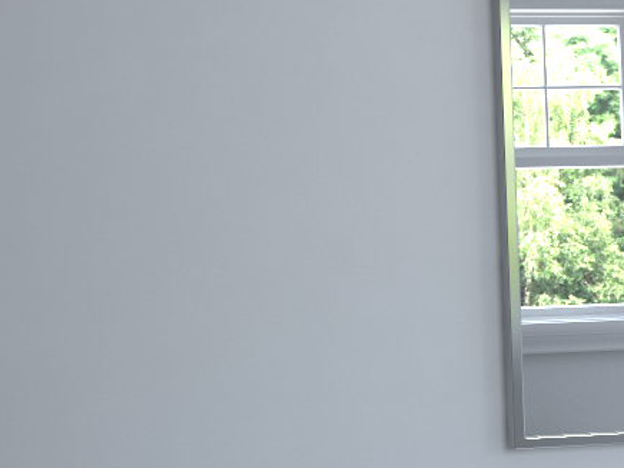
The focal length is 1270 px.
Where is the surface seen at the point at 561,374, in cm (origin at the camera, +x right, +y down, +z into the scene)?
(34, 19, 173)

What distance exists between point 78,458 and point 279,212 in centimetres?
41

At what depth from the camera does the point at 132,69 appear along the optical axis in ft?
5.66

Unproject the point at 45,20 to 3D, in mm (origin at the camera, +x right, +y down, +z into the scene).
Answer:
(-356, -286, 1717)

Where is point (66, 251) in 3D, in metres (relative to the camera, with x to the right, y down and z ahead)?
(-0.32, 0.02, 1.71)

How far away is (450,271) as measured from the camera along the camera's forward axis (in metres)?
1.75

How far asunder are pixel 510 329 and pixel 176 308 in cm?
45

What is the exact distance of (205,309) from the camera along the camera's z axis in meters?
1.73

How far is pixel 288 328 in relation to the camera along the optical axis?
173cm

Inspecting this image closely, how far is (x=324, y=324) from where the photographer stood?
1.74m

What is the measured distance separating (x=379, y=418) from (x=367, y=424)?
19 millimetres

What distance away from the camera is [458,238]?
1.75 meters

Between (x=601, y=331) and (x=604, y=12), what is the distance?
1.47 ft

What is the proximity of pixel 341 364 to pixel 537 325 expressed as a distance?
273 millimetres

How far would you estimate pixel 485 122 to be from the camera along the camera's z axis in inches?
69.3

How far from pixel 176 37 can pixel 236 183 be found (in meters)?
0.21

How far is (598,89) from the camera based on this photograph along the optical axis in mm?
1746

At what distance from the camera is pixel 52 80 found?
172 centimetres
